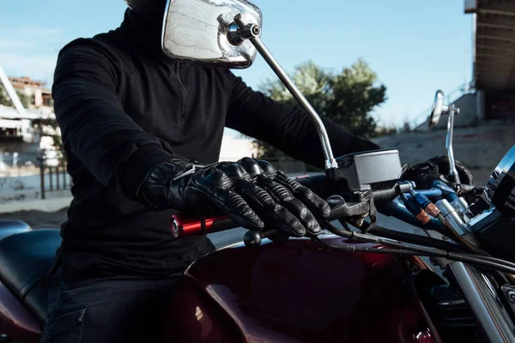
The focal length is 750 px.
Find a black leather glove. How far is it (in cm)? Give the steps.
Pixel: (236, 194)
Edges: (145, 178), (329, 211)
Span in pixels = √((329 − 145)² + (211 − 178)²) = 187 px
Actual span ≈ 22.0 cm
Distance = focal length × actual span / span in pixels = 750 × 22.0 / 187 = 88.2 cm
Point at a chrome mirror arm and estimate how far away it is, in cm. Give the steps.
Pixel: (286, 80)
Edges: (236, 16), (337, 165)
Span in pixels = √((337 − 236)² + (165 − 16)²) = 180 px
Actual span ≈ 23.2 cm
Distance = focal length × actual span / span in pixels = 750 × 23.2 / 180 = 96.7 cm
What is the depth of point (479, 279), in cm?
97.3
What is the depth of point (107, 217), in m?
1.36
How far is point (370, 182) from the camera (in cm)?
102.4
